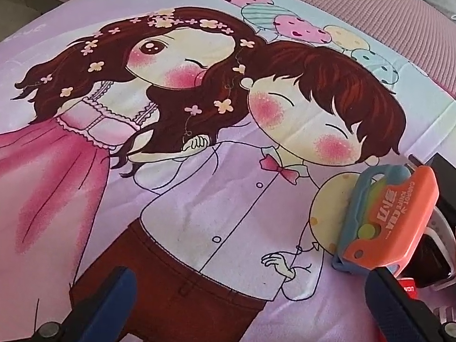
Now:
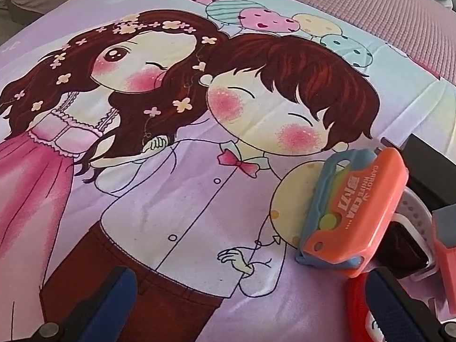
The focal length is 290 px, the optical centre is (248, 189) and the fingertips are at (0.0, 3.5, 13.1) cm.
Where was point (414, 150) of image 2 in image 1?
[439, 168]
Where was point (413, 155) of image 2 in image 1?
[439, 173]
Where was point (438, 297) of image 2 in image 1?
[454, 306]
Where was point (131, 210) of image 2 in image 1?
[173, 208]
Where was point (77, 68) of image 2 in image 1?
[110, 57]
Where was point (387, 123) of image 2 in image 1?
[412, 140]
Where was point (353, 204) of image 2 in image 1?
[392, 216]
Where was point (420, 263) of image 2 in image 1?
[441, 273]
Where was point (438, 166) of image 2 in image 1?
out of view
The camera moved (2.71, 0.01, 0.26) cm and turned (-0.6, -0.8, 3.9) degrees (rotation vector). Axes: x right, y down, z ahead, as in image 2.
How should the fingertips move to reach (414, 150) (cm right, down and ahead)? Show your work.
Same point in image 1: (439, 168)
Lens distortion: too large to triangulate
Depth ≈ 17.0 cm
Right of the camera ≈ 11.1 cm
Down from the camera ≈ -2.6 cm
Offset = (right, down, depth) - fingertips = (11.1, -2.6, 17.0) - (0.0, 3.5, 13.1) = (11.1, -6.1, 3.9) cm
Between the fingers? no
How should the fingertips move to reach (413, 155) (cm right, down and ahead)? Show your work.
Same point in image 1: (439, 173)
Lens distortion: too large to triangulate
Depth ≈ 16.8 cm
Right of the camera ≈ 10.9 cm
Down from the camera ≈ -2.3 cm
Offset = (right, down, depth) - fingertips = (10.9, -2.3, 16.8) - (0.0, 3.5, 13.1) = (10.9, -5.8, 3.7) cm
Between the fingers? no
